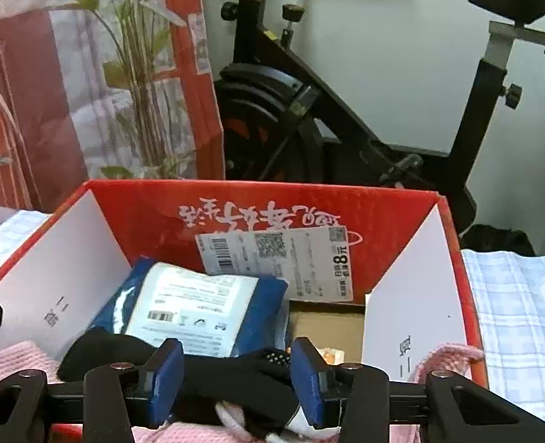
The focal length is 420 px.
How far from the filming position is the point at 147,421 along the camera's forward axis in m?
0.086

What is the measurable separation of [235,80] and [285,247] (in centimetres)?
80.1

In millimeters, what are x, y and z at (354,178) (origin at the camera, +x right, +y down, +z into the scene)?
(211, -111, 1067)

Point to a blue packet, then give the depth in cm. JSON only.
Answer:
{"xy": [201, 311], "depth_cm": 30.3}

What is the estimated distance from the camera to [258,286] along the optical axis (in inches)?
12.99

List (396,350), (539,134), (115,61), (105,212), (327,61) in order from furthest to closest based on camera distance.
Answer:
(327,61), (539,134), (115,61), (105,212), (396,350)

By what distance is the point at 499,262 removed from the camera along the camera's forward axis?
430mm

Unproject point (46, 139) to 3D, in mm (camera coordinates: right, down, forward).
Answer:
(-386, -148, 640)

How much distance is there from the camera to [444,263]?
250mm

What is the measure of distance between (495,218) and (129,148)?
3.424ft

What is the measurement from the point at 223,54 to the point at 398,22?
0.493 m

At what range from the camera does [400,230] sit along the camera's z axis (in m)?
0.317

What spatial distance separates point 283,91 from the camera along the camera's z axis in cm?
99.4

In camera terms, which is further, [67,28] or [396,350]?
[67,28]

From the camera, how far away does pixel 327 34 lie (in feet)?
3.755

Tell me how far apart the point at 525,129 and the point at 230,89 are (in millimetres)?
816

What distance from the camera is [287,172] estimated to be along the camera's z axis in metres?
1.118

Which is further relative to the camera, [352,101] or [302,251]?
[352,101]
